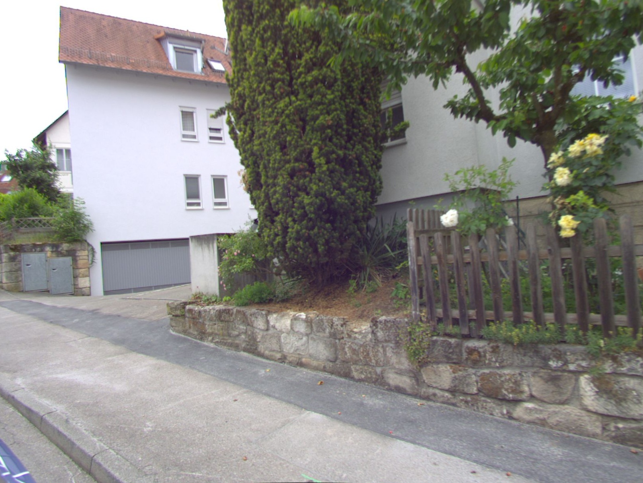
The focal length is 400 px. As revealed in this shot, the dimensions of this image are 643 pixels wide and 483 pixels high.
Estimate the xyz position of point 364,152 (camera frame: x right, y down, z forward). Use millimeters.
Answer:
(501, -1007, 4696)

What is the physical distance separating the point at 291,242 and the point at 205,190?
12.9 meters

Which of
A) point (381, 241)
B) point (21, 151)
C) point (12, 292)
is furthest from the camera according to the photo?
point (21, 151)

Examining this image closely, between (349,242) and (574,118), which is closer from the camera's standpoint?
(574,118)

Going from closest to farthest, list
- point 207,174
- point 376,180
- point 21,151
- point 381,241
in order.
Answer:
point 376,180
point 381,241
point 207,174
point 21,151

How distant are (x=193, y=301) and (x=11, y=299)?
703cm

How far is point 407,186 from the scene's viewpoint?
5.62 metres

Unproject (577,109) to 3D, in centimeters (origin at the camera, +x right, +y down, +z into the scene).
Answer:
(214, -107, 343)

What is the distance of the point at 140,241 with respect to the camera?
1500 cm

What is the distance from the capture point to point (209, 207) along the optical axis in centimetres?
1645

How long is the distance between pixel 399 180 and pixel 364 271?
4.57 feet

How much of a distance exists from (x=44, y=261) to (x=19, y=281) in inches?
36.0

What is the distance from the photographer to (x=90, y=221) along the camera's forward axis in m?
14.2

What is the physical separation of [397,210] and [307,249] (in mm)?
1966

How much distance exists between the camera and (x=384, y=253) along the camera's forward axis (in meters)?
5.42

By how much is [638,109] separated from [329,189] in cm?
250

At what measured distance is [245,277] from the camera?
4.97 meters

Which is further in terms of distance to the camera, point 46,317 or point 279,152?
point 46,317

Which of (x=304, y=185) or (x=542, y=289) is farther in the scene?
(x=304, y=185)

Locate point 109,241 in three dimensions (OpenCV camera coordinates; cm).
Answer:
(-780, 0, 1448)

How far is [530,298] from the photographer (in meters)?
3.11

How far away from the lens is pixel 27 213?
13332 mm

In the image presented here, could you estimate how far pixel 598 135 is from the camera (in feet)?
9.24
